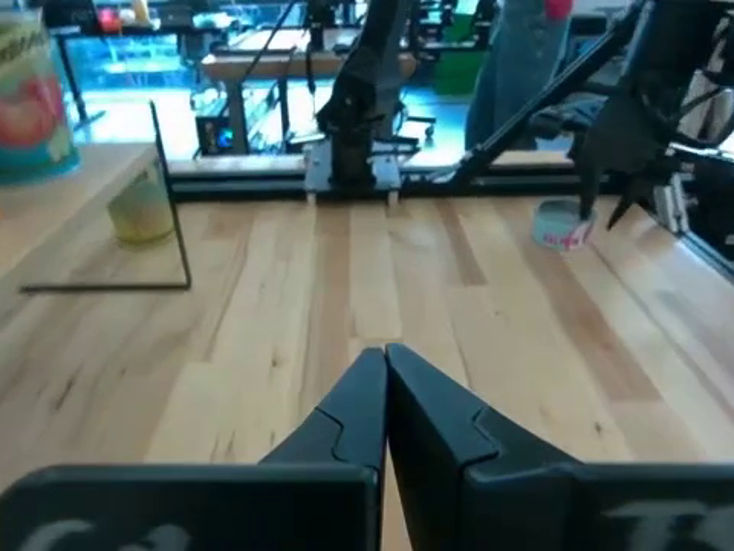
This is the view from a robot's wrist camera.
camera range to the spot at pixel (251,72): 173.5 cm
the spot at pixel (623,433) z distance from camera: 33.6 cm
the spot at pixel (269,234) camera distance: 57.4 cm
greater camera distance (the spot at pixel (28,228), the spot at pixel (496,311)): the spot at pixel (496,311)
